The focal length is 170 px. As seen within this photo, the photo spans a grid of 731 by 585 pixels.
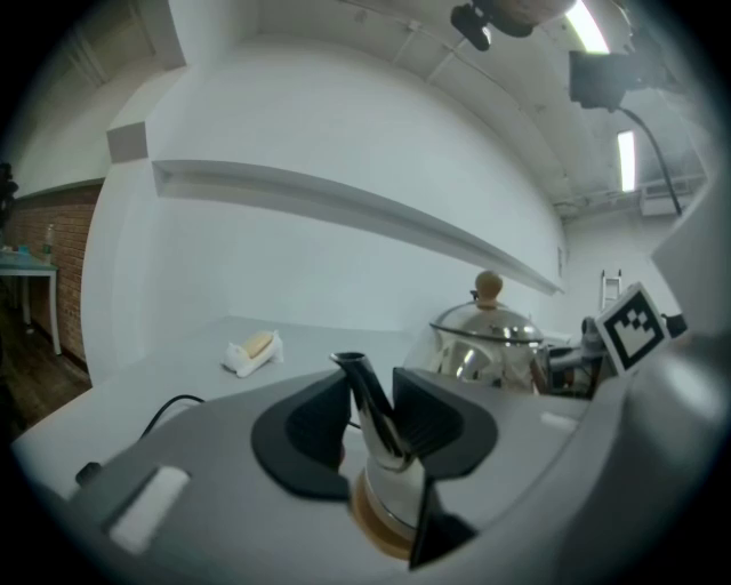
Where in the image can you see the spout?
(372, 406)

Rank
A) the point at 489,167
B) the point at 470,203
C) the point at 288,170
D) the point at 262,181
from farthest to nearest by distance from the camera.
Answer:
the point at 489,167 > the point at 470,203 > the point at 262,181 > the point at 288,170

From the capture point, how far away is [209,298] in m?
0.69

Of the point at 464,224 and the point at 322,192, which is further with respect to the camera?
the point at 464,224

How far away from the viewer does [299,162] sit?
2.197 ft

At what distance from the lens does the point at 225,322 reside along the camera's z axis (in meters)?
0.62

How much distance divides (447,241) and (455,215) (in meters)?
0.22

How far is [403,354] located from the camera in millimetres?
663

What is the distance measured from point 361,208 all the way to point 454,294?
0.89m

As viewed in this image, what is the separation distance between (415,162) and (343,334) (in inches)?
42.36

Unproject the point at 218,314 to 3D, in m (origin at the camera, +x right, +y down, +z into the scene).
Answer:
(-0.757, 0.132, 0.712)

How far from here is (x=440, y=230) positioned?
43.41 inches

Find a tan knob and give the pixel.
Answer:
(488,285)

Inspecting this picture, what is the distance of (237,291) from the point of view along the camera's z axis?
744 millimetres

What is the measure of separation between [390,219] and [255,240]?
30.15 inches

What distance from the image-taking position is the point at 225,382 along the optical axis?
0.915ft

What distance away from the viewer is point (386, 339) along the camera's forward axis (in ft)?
2.76

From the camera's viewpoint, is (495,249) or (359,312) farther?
(495,249)

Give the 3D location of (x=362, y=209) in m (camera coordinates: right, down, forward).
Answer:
(-0.026, -0.460, 0.941)
